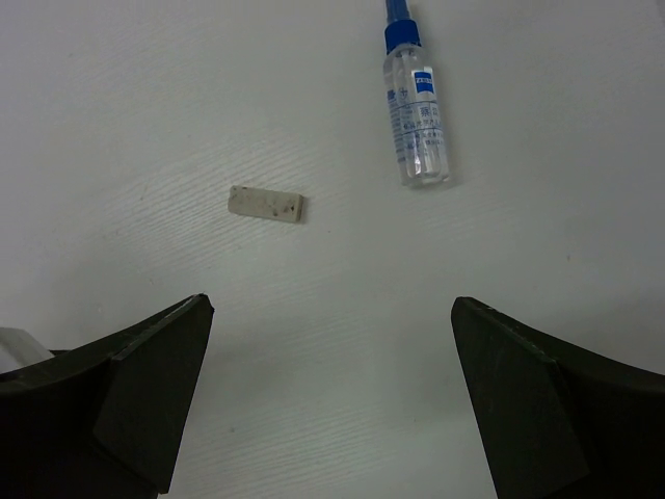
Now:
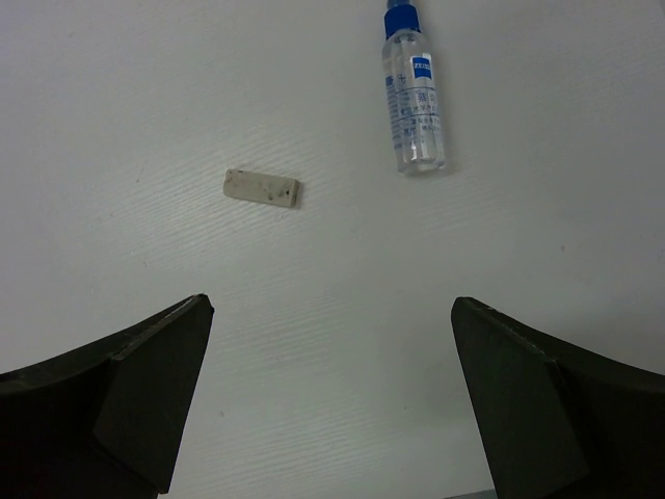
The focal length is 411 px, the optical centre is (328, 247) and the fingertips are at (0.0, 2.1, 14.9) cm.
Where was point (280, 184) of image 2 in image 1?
[285, 200]
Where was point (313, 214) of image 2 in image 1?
[318, 228]
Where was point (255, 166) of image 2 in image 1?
[258, 182]
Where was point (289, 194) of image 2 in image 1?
[294, 210]
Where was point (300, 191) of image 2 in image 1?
[305, 206]
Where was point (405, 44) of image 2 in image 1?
[406, 58]
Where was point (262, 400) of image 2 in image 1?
[271, 415]
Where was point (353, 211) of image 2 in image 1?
[358, 225]
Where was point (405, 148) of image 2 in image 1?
[409, 161]
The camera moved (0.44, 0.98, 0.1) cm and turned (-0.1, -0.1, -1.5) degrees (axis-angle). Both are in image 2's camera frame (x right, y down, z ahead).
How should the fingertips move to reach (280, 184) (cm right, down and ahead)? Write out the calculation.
In image 1: (285, 200)
Lens distortion: small
Corrected for the turn = (285, 200) rotated by (0.1, 0.1, 1.5) degrees = (287, 198)
Shift in y = 198 - 184 = 14 px
Pixels from centre = 198 - 247 = -49 px
Depth = (focal length * move down - pixels from centre * move ahead) / shift = (411 * 0.98 - (-49) * 0.1) / 14 = (402.78 - (-4.9)) / 14 = 407.68 / 14 = 29.1 cm
Right of the camera = (x - centre x) * depth / focal length = (280 - 328) * 29.1 / 411 = -3.4 cm
Down from the camera = (y - centre y) * depth / focal length = (184 - 247) * 29.1 / 411 = -4.5 cm
Offset = (right, down, depth) - fingertips = (-3.4, -4.5, 29.1) - (0.0, 2.1, 14.9) = (-3.4, -6.6, 14.2) cm
Would closing now pinch that exact spot? no
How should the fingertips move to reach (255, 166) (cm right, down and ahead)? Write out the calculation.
In image 1: (258, 182)
Lens distortion: small
Corrected for the turn = (258, 182) rotated by (0.1, 0.1, 1.5) degrees = (260, 179)
Shift in y = 179 - 166 = 13 px
Pixels from centre = 179 - 247 = -68 px
Depth = (focal length * move down - pixels from centre * move ahead) / shift = (411 * 0.98 - (-68) * 0.1) / 13 = (402.78 - (-6.8)) / 13 = 409.58 / 13 = 31.5 cm
Right of the camera = (x - centre x) * depth / focal length = (255 - 328) * 31.5 / 411 = -5.6 cm
Down from the camera = (y - centre y) * depth / focal length = (166 - 247) * 31.5 / 411 = -6.2 cm
Offset = (right, down, depth) - fingertips = (-5.6, -6.2, 31.5) - (0.0, 2.1, 14.9) = (-5.6, -8.3, 16.6) cm
Would closing now pinch that exact spot? no
